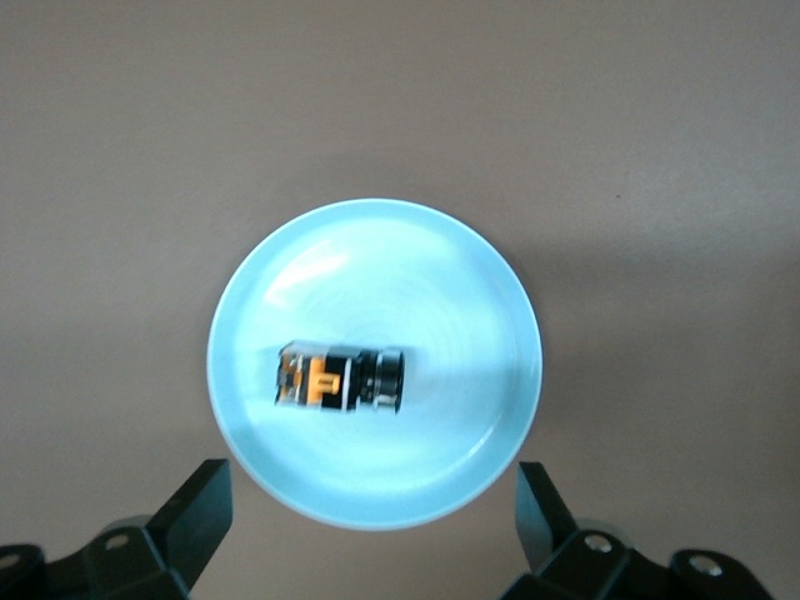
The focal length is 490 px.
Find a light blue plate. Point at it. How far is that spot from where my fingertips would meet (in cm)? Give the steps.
Where the fingertips would meet: pixel (373, 488), depth ≈ 16.4 cm
Light blue plate: pixel (370, 274), depth ≈ 27.7 cm
Forward = object depth - fingertip depth = 27.7 - 16.4 = 11.3 cm
Right of the fingertips ≈ -0.9 cm
Down from the fingertips ≈ -8.0 cm
Distance = sqrt(forward^2 + right^2 + down^2) = sqrt(11.3^2 + (-0.9)^2 + (-8.0)^2) = 13.9 cm
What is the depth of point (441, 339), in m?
0.28
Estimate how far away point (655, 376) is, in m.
0.29
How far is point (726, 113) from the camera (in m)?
0.28
